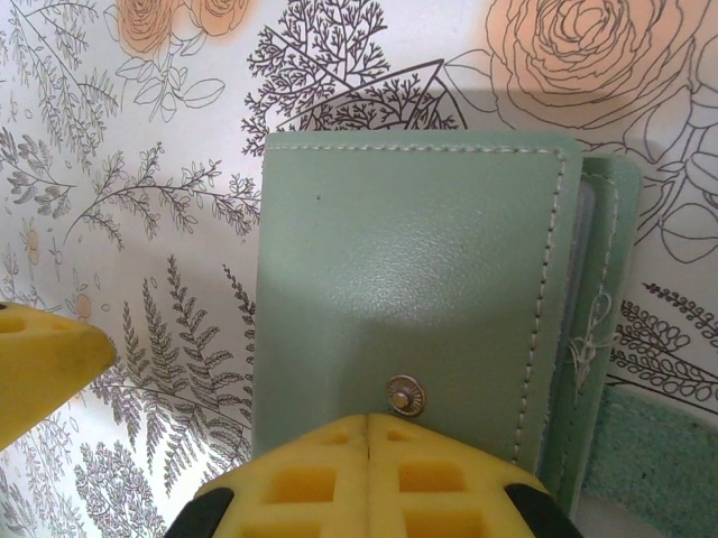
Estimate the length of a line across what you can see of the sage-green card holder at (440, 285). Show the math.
Real size ≈ 7.5 cm
Opposite edges: (258, 268), (612, 330)
Size in the image = sqrt((612 - 258)^2 + (330 - 268)^2) = 359 px
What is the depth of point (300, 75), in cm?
11.7
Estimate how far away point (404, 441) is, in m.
0.078
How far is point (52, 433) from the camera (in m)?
0.223
